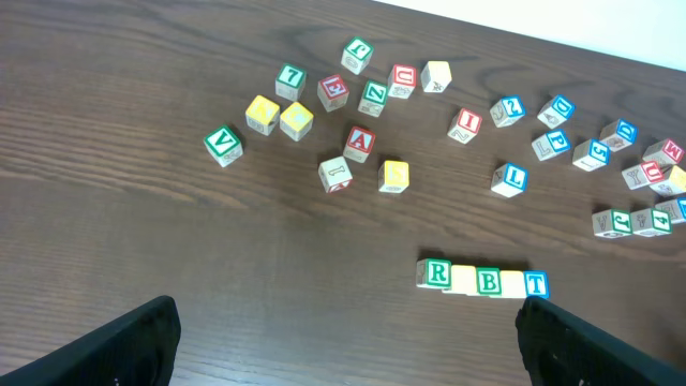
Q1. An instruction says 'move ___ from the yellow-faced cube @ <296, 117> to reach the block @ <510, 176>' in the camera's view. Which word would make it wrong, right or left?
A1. Left.

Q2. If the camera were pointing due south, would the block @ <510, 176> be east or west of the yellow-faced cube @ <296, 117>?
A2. West.

